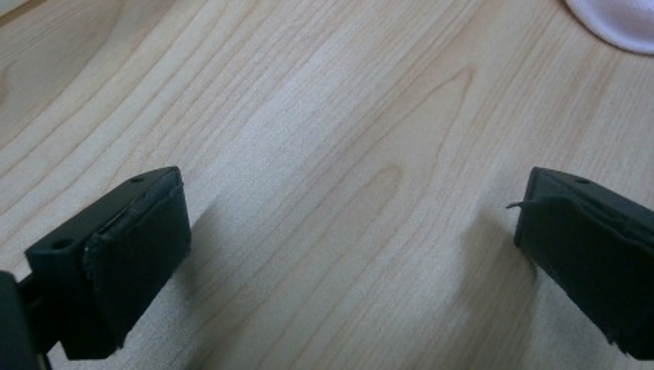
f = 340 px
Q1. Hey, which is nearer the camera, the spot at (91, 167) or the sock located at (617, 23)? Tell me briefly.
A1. The spot at (91, 167).

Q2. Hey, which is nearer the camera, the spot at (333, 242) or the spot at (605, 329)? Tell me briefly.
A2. The spot at (605, 329).

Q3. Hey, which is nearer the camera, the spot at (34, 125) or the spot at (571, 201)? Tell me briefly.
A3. The spot at (571, 201).

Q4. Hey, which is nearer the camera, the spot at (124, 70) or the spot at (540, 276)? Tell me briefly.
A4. The spot at (540, 276).

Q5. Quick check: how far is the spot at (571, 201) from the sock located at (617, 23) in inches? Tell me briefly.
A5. roughly 4.2 inches

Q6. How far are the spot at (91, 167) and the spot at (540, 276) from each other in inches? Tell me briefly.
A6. Approximately 5.4 inches.

